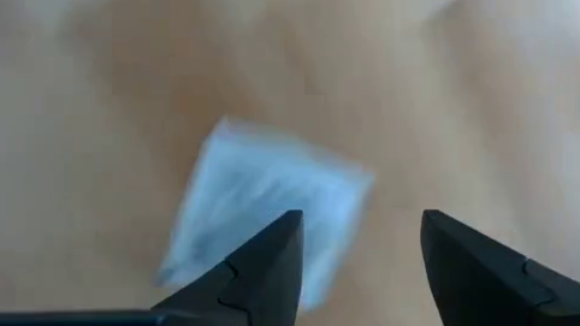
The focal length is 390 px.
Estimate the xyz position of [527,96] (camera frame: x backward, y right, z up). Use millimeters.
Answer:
(-130, 85, 24)

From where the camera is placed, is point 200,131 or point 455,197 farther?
point 455,197

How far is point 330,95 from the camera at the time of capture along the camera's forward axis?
0.386 ft

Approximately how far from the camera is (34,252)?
0.372ft

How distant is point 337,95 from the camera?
11.8 cm

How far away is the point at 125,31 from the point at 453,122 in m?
0.102

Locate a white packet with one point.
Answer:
(264, 224)

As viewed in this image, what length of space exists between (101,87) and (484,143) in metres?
0.121

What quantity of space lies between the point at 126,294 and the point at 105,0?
0.269ft

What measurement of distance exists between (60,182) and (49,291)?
0.106ft

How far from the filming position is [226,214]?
0.396ft

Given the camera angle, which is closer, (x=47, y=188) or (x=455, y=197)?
(x=47, y=188)

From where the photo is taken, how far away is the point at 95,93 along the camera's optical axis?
0.349 ft

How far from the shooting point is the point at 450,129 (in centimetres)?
12.8

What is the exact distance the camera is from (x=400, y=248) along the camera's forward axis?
135 mm

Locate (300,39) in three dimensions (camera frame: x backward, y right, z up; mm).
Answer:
(-112, 3, 36)

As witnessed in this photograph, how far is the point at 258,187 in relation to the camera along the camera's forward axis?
120 millimetres
